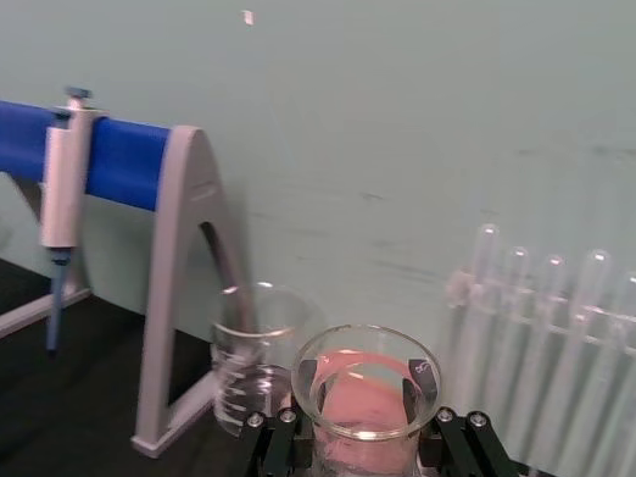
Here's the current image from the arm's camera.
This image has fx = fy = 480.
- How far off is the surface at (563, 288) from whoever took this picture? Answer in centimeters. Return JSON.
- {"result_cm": 35.7}
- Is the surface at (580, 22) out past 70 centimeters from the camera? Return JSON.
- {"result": false}
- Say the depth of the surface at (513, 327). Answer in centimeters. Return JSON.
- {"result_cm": 38.7}
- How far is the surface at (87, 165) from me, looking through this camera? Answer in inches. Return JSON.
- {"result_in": 16.7}
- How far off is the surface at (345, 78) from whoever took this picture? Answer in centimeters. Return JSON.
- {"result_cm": 39.4}
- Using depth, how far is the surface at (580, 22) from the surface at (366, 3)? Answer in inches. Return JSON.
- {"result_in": 6.1}
